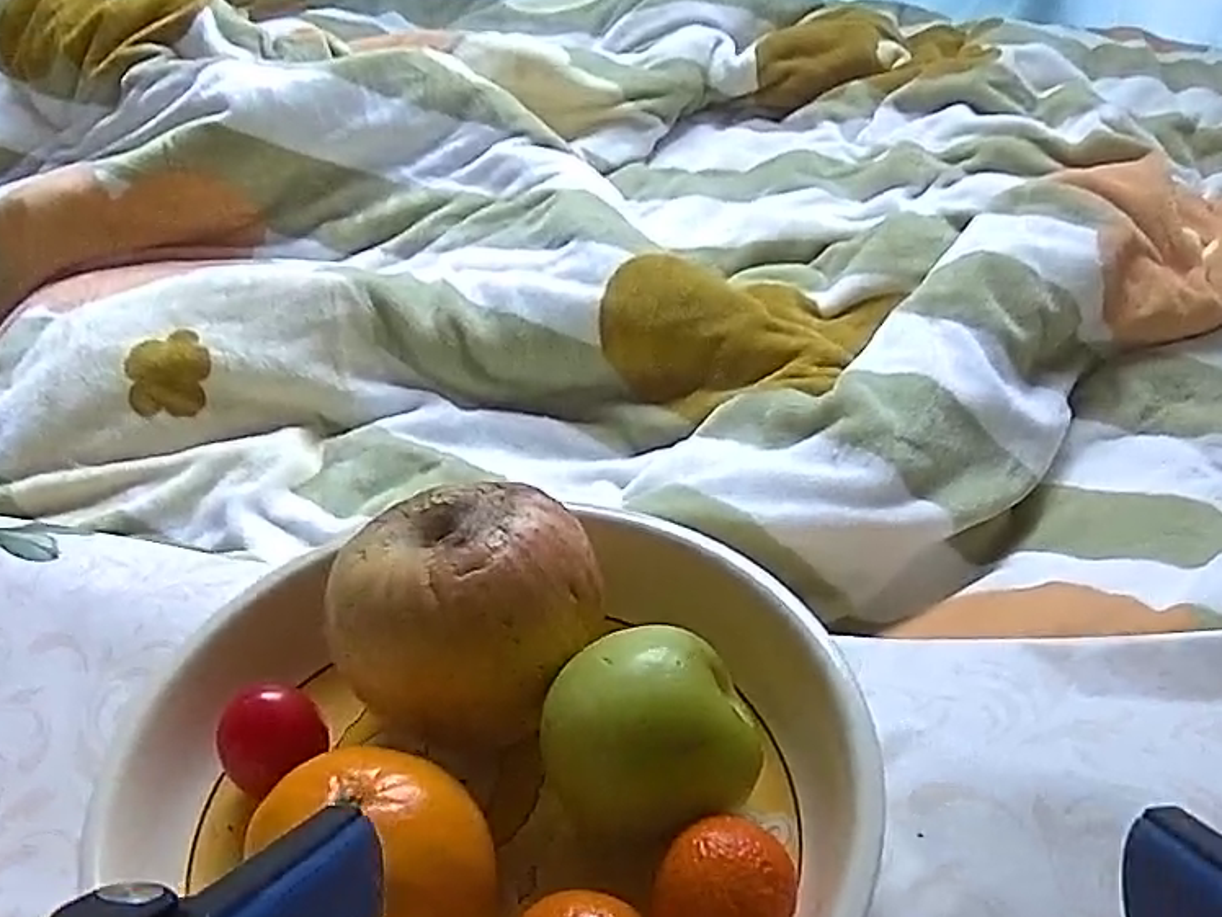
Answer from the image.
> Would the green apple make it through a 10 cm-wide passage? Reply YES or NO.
YES.
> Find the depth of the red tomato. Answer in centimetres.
I'd estimate 29 cm.
